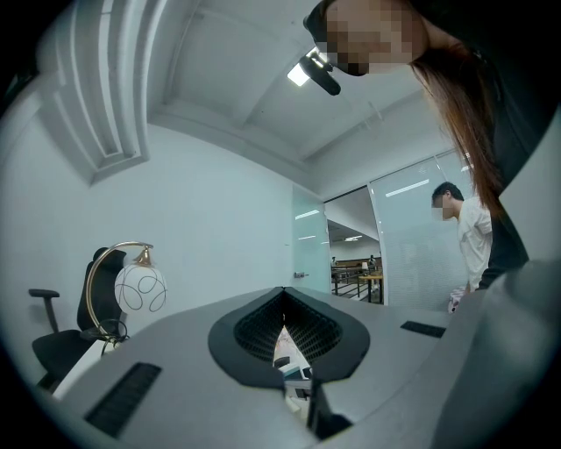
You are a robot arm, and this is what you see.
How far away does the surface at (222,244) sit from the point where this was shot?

124.0 centimetres

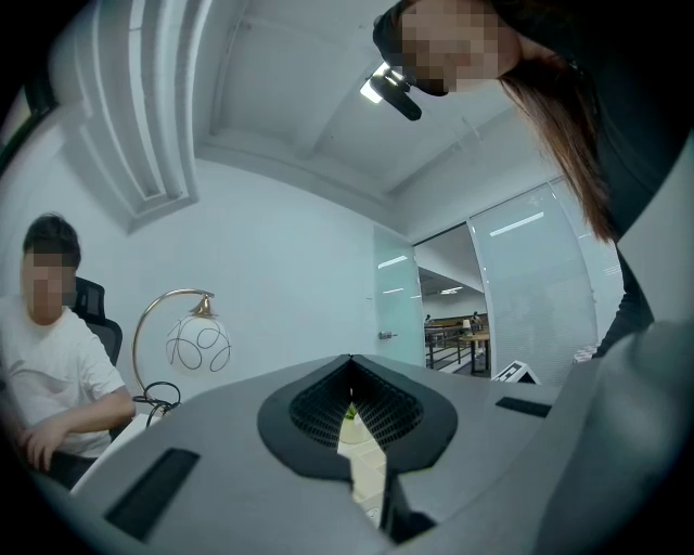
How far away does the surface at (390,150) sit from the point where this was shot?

208.3 centimetres

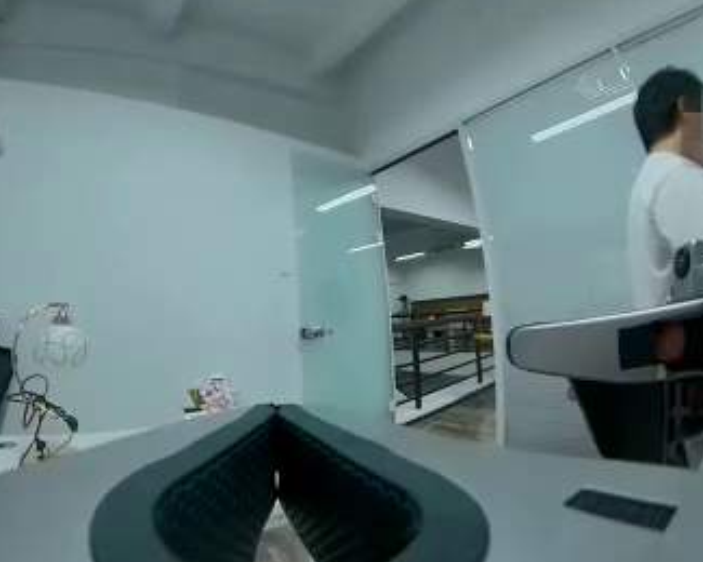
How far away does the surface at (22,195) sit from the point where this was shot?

111.4 centimetres

